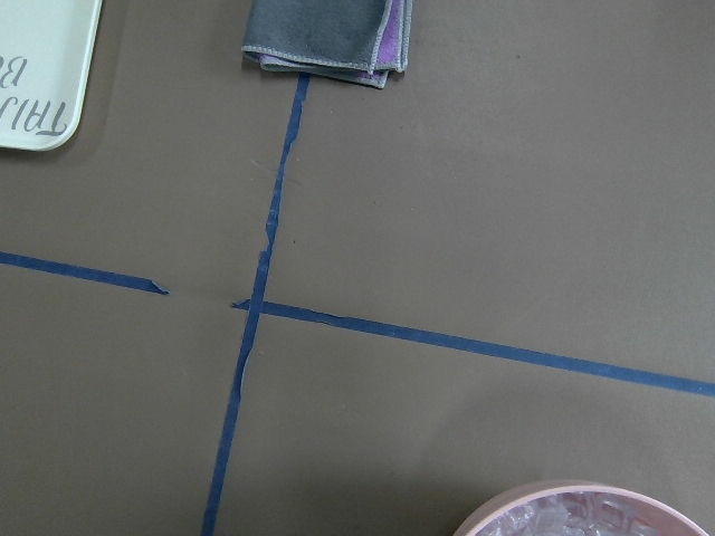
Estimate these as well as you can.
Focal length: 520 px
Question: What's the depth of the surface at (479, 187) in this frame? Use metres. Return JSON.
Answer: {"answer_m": 0.423}

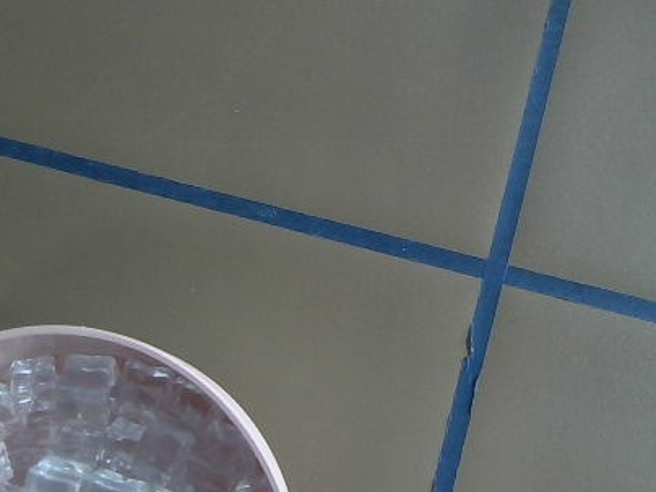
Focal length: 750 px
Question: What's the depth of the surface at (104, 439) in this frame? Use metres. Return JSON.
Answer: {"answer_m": 0.348}

